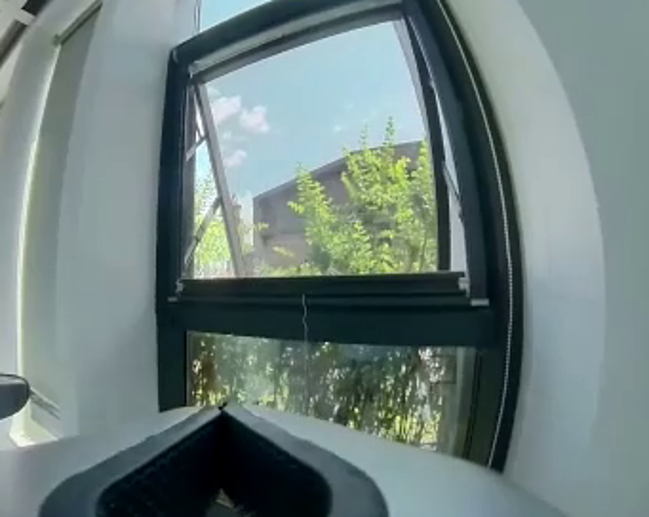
Input: Distance of pixel <118, 379> from camera < 29 centimetres? True or false?
Output: False.
Input: the camera and pixel <149, 263> less than 100 centimetres apart? True or false?
Output: True.
Input: Work out how far pixel <267, 398> is from the camera's viewpoint. Reply in plain English.
Output: The camera is 71.5 centimetres from pixel <267, 398>.
Input: Need to know the nearer one: pixel <78, 320> or pixel <275, 327>. Reply in plain English.
Output: The nearer one is pixel <78, 320>.
Input: Guess how far pixel <65, 341> is from the lens. Reply in plain English.
Output: About 41.5 centimetres from the camera.
